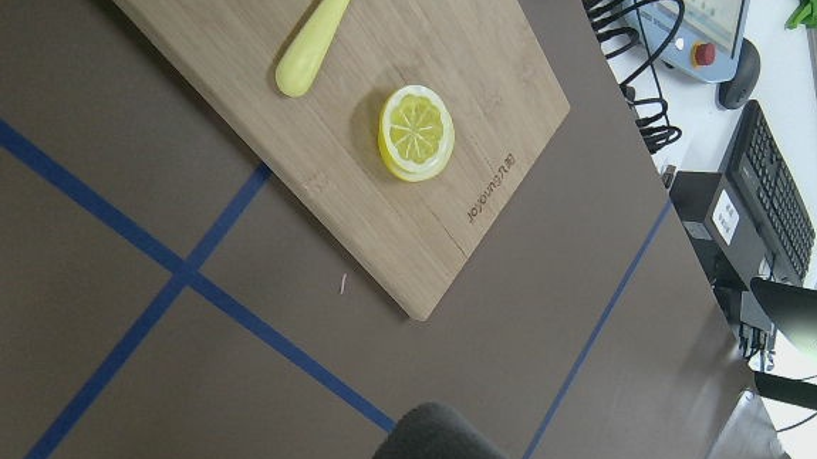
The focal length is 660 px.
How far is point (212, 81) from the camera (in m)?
0.364
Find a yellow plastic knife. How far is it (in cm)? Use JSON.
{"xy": [321, 33], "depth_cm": 39.5}
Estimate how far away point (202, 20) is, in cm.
35.4
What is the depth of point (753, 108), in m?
1.063
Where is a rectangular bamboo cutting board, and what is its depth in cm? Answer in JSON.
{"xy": [490, 81], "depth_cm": 51.0}
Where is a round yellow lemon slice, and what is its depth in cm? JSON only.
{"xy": [415, 132], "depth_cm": 44.4}
